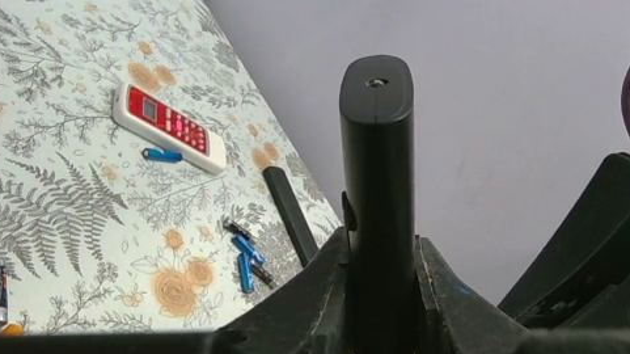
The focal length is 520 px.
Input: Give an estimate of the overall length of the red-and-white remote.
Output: Roughly 13.2 cm
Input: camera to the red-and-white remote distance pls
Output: Roughly 50.2 cm
